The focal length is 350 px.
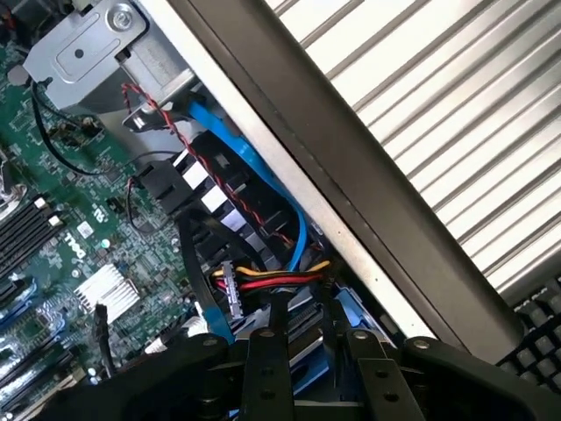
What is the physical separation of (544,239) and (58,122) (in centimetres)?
48.1

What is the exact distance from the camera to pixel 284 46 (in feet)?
0.530

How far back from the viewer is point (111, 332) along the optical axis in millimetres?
328

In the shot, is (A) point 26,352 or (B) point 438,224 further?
(A) point 26,352

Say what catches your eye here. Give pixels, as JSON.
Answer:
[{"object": "disk", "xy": [308, 360]}, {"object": "blue cable", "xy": [253, 167]}]

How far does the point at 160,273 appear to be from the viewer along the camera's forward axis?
323 mm

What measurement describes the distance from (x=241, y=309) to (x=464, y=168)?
0.945 ft

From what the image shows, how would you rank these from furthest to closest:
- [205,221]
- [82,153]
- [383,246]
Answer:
[82,153] → [205,221] → [383,246]

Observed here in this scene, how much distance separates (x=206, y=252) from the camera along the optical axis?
24.3 centimetres

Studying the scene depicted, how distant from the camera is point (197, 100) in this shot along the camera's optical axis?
0.188 meters

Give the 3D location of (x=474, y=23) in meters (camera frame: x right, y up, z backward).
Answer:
(0.187, 0.184, -0.328)

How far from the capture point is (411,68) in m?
0.332

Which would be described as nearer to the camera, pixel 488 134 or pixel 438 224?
pixel 438 224

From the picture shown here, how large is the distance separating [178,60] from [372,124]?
19.1 centimetres

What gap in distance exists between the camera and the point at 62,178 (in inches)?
12.70

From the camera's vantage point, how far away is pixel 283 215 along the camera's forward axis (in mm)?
226

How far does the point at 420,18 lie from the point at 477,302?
0.287 meters

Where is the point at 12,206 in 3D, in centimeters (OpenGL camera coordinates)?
(-25.4, 0.7, -32.3)
